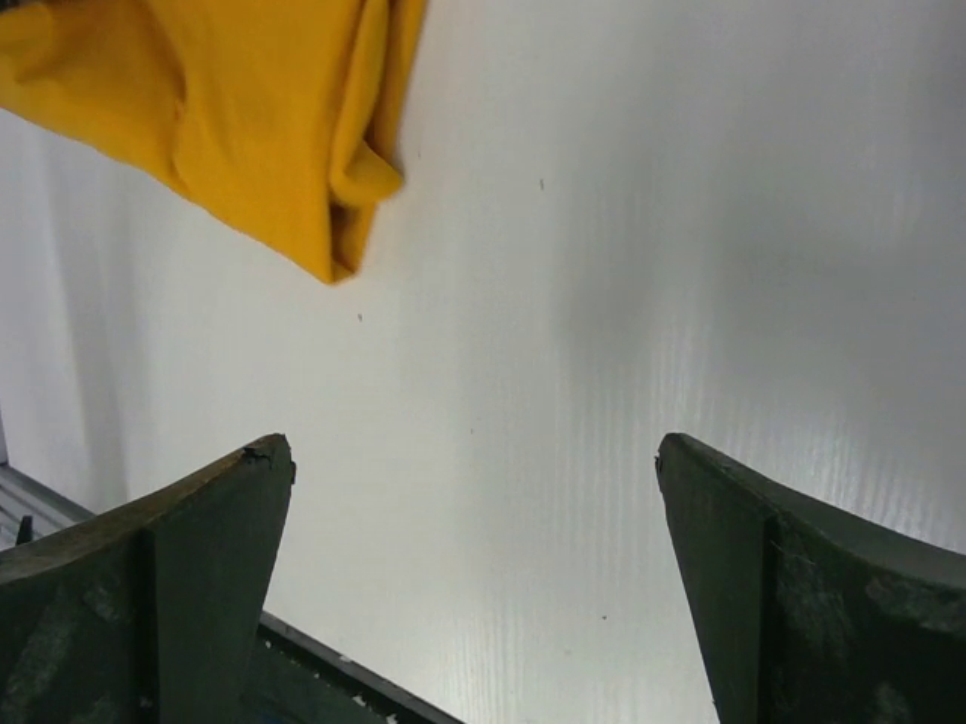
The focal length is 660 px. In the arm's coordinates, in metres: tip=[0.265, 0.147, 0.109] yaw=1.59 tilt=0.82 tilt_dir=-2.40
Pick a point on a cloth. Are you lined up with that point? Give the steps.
Cloth: pixel (237, 94)
Going straight down, the gripper lands at: (653, 348)
Gap right in the image: about -0.198 m
Gap up in the image: about 0.099 m
Image right, in the arm's axes = (cos(yaw), sin(yaw)) = (cos(1.59), sin(1.59)) = (-0.019, 1.000)
Image up, in the arm's axes = (-sin(yaw), cos(yaw)) = (-1.000, -0.019)
Move = gap right * image right + gap up * image up = -0.198 * (-0.019, 1.000) + 0.099 * (-1.000, -0.019) = (-0.095, -0.200) m
Goal = tip + move = (0.265, 0.147) + (-0.095, -0.200) = (0.170, -0.053) m
Length of the move = sqrt((-0.095)^2 + (-0.200)^2) = 0.221 m
Lined up (within 0.02 m)? 0.221 >= 0.02, so no
